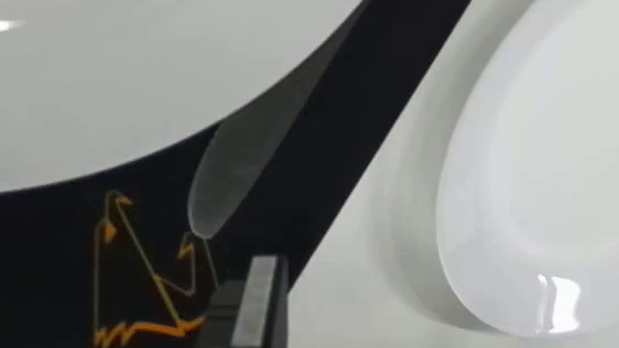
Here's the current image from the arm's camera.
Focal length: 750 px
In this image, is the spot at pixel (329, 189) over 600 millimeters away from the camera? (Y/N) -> N
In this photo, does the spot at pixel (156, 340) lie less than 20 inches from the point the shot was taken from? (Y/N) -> Y
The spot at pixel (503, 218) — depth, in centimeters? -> Approximately 30.1 centimeters
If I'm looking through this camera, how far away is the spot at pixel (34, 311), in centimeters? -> Approximately 24.2 centimeters
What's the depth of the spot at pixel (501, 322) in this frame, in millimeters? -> Approximately 310 millimeters
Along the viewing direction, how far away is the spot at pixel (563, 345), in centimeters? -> Approximately 36.5 centimeters
